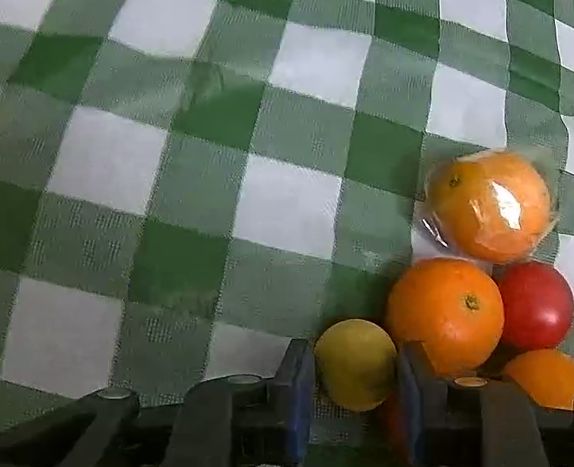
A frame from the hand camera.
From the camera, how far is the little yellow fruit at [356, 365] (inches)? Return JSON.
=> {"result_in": 6.2}
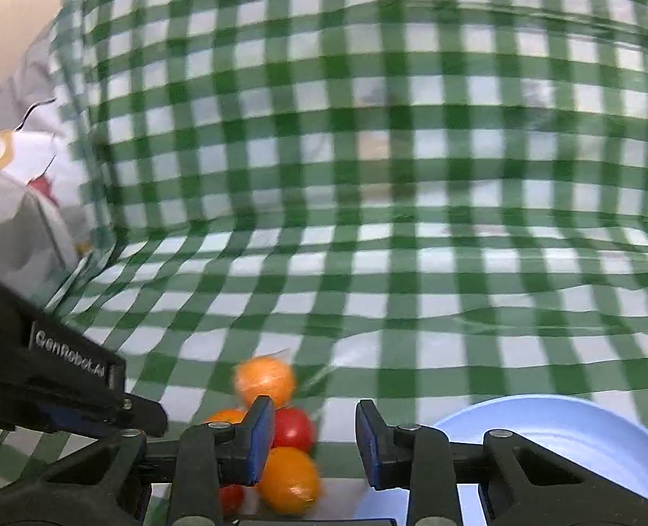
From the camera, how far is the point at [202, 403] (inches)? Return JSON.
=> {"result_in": 10.5}
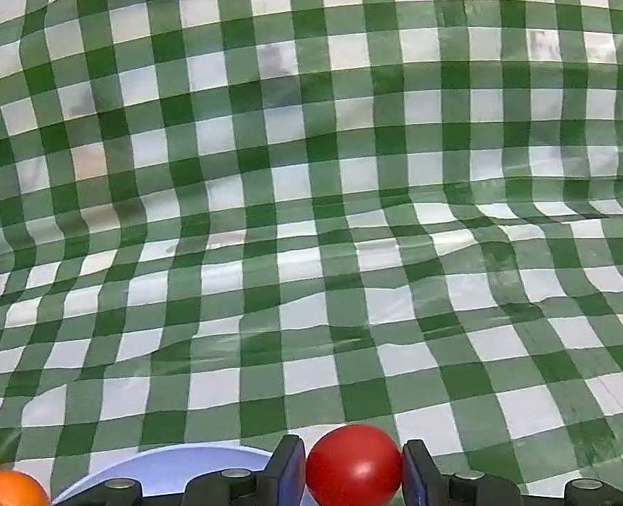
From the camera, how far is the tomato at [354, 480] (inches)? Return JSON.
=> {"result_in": 4.9}
